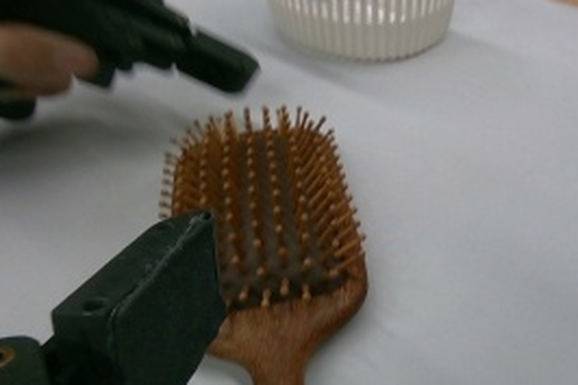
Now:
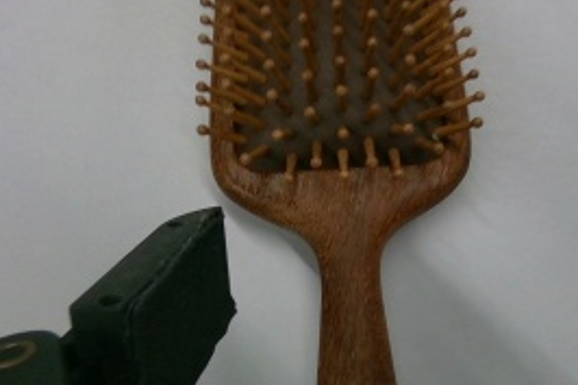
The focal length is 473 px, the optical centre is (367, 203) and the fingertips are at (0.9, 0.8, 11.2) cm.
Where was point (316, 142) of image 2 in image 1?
[244, 286]
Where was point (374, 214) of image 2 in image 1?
[295, 334]
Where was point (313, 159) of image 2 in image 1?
[241, 295]
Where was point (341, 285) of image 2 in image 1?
out of view
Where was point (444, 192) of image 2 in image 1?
[349, 312]
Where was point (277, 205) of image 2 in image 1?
[217, 340]
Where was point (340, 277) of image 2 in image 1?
out of view
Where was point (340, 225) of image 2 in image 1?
[267, 346]
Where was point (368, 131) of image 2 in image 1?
[284, 274]
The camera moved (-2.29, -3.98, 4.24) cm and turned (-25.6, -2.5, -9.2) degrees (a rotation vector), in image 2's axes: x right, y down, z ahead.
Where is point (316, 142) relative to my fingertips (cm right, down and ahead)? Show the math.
In image 1: (244, 286)
Lens distortion: small
Without the rotation = (244, 286) rotated by (25.6, 2.5, 9.2) degrees = (268, 52)
Parallax in y = 52 − 142 = -90 px
Pixels from centre = 52 − 203 = -151 px
Depth = (focal length × move down − pixels from centre × move ahead) ÷ parallax = (473 × (-3.98) − (-151) × 4.24) ÷ (-90) = (-1882.54 − (-640.24)) ÷ (-90) = -1242.3 ÷ (-90) = 13.8 cm
Right of the camera = (x − centre x) × depth ÷ focal length = (316 − 367) × 13.8 ÷ 473 = -1.5 cm
Down from the camera = (y − centre y) × depth ÷ focal length = (142 − 203) × 13.8 ÷ 473 = -1.8 cm
Offset = (right, down, depth) − fingertips = (-1.5, -1.8, 13.8) − (0.9, 0.8, 11.2) = (-2.4, -2.6, 2.6) cm
Is that point where the fingertips would close? no
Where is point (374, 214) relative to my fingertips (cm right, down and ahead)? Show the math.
In image 1: (295, 334)
Lens distortion: small
Without the rotation = (295, 334) rotated by (25.6, 2.5, 9.2) degrees = (315, 108)
Parallax in y = 108 − 214 = -106 px
Pixels from centre = 108 − 203 = -95 px
Depth = (focal length × move down − pixels from centre × move ahead) ÷ parallax = (473 × (-3.98) − (-95) × 4.24) ÷ (-106) = (-1882.54 − (-402.8)) ÷ (-106) = -1479.74 ÷ (-106) = 14.0 cm
Right of the camera = (x − centre x) × depth ÷ focal length = (374 − 367) × 14.0 ÷ 473 = 0.2 cm
Down from the camera = (y − centre y) × depth ÷ focal length = (214 − 203) × 14.0 ÷ 473 = 0.3 cm
Offset = (right, down, depth) − fingertips = (0.2, 0.3, 14.0) − (0.9, 0.8, 11.2) = (-0.7, -0.5, 2.8) cm
Is that point where the fingertips would close? no
